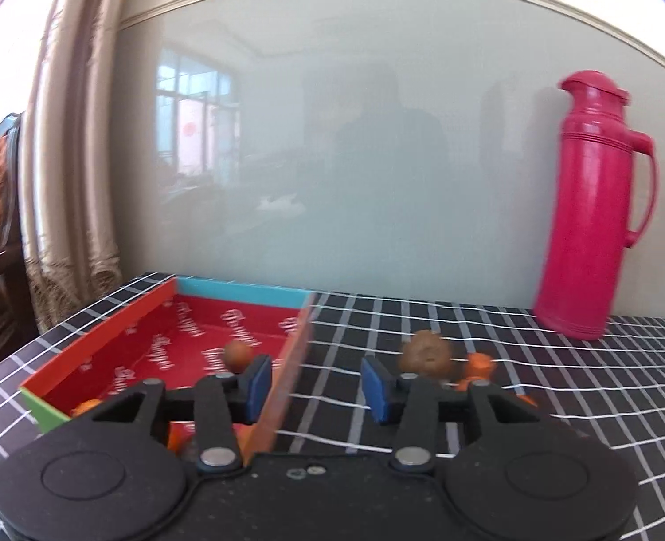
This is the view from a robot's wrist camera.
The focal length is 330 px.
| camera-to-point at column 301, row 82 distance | 0.48 m |
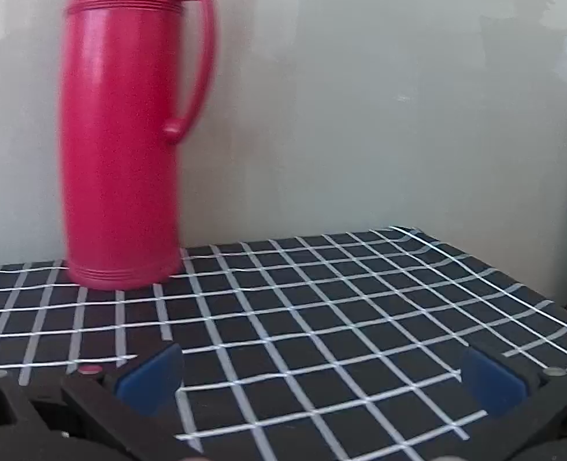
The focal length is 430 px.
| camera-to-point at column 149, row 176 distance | 0.42 m |
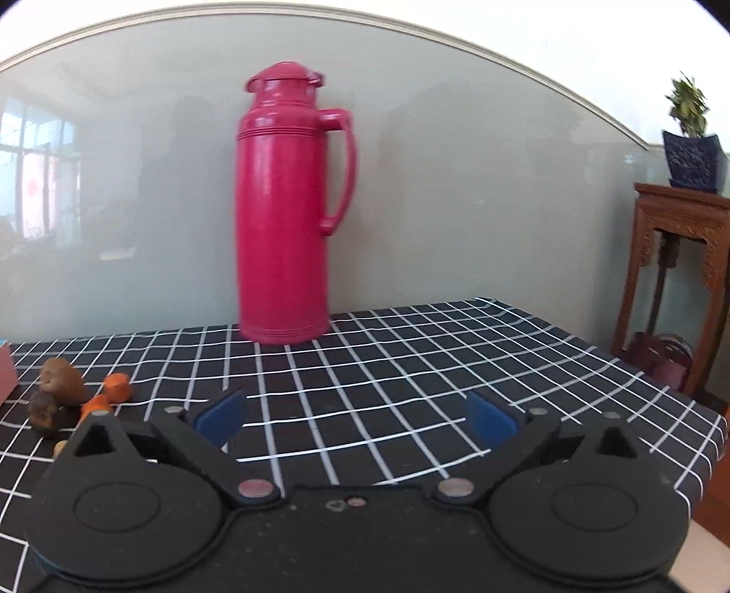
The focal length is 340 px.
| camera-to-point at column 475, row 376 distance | 0.38 m |
